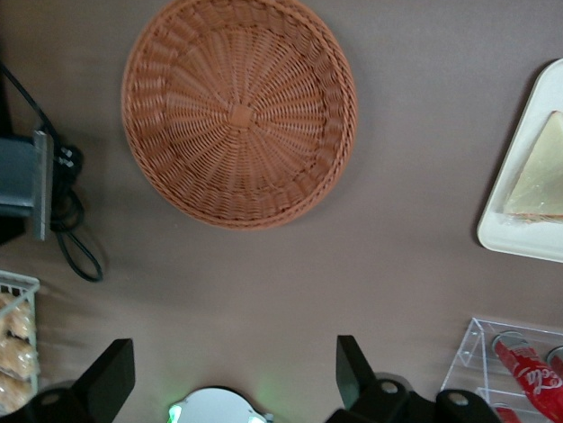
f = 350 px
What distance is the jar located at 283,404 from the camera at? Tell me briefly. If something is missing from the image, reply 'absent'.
absent
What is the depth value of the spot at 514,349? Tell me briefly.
The spot at 514,349 sits about 53.7 cm away.
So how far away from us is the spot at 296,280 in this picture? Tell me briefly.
Maybe 56.3 cm.
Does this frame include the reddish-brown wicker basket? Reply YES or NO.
YES
